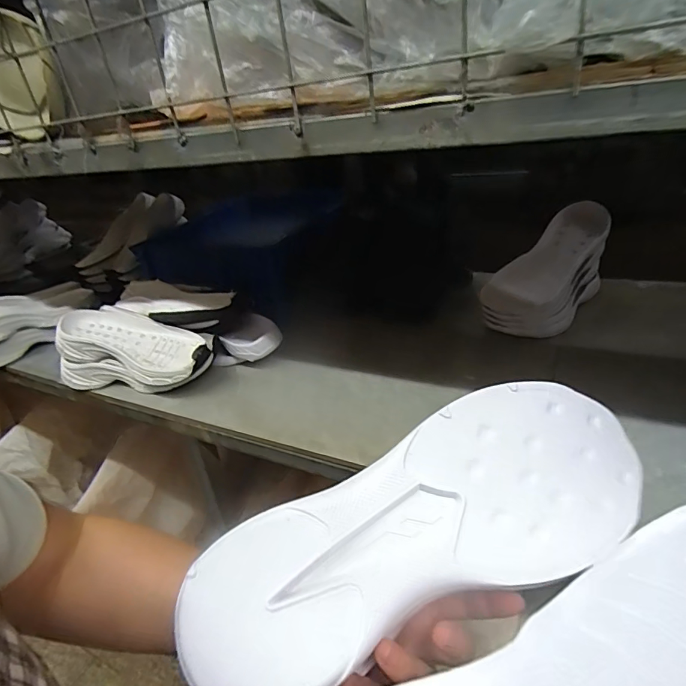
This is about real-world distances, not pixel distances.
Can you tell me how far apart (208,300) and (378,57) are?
1.622 ft

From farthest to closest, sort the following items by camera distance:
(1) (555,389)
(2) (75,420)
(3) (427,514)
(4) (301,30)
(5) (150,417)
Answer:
1. (2) (75,420)
2. (5) (150,417)
3. (4) (301,30)
4. (1) (555,389)
5. (3) (427,514)

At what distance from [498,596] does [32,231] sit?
1820mm

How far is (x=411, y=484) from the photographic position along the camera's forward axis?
26.8 centimetres

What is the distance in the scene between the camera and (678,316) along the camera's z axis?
2.572ft

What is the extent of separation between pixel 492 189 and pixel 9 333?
163.6cm

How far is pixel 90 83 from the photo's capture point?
540 mm

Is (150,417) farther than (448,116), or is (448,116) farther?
(150,417)

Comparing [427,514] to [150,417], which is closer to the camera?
[427,514]

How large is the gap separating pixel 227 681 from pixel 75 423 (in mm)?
1464

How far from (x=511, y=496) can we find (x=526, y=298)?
22.58 inches

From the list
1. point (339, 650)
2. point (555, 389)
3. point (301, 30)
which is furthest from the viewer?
point (301, 30)

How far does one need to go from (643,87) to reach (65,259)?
5.453 feet

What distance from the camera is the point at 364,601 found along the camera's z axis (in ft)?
0.786

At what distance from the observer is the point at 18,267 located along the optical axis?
4.680 ft

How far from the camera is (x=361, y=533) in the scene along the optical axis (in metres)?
0.257

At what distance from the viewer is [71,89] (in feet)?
1.669

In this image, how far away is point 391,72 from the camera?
32.4cm

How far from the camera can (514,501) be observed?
0.267m

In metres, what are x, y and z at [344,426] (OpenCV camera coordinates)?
(0.002, 0.115, 0.629)

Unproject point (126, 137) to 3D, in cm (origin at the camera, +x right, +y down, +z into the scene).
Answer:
(-22.7, -21.6, 47.7)

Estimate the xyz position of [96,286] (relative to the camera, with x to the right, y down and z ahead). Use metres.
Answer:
(-0.622, -0.141, 1.147)

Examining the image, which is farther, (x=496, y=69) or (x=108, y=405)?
(x=108, y=405)
